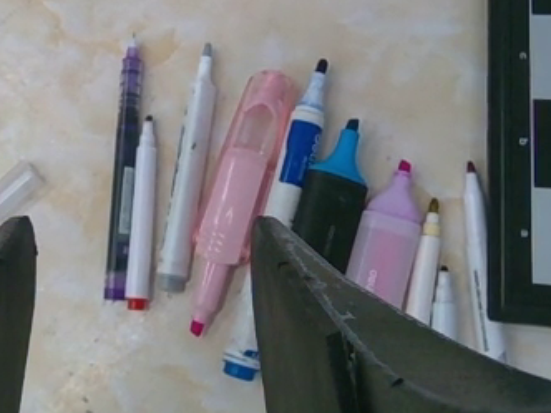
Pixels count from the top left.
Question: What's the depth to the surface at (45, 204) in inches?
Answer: 12.7

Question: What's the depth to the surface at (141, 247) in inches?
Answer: 12.1

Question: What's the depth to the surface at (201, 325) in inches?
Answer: 11.9

